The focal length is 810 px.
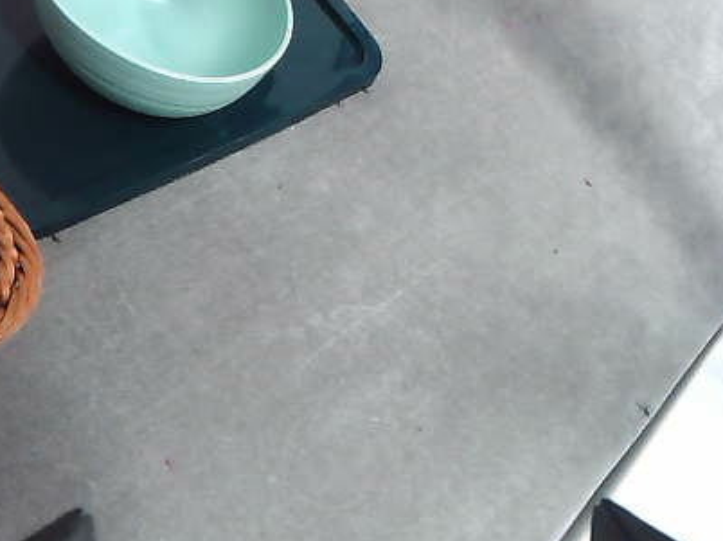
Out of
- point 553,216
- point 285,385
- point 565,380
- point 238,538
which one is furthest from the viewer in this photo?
point 553,216

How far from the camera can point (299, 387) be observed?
37.5cm

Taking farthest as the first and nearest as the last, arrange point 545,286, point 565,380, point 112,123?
point 545,286
point 565,380
point 112,123

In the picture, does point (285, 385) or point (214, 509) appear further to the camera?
point (285, 385)

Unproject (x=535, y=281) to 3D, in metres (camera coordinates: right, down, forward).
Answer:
(0.102, 0.007, 0.485)

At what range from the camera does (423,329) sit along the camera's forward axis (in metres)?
0.427

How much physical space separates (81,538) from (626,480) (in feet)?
1.249

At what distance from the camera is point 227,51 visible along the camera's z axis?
0.427 metres

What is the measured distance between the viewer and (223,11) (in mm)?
435

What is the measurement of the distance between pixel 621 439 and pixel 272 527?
0.711 ft

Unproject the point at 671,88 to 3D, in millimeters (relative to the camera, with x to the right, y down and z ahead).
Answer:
(245, -143, 665)

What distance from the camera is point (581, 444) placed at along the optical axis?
1.436 feet

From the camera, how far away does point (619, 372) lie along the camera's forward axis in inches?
18.84

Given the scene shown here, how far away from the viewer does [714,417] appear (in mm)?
497

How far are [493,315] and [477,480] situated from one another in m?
0.100

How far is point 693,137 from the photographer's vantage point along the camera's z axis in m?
0.644

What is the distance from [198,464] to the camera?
0.335m

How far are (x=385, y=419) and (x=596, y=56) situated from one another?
14.93 inches

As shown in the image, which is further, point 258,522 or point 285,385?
point 285,385

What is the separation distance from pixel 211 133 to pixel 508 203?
0.621 ft

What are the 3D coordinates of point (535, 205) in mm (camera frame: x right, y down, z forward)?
(109, -40, 519)

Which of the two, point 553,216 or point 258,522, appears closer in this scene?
point 258,522

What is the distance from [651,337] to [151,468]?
0.323 meters
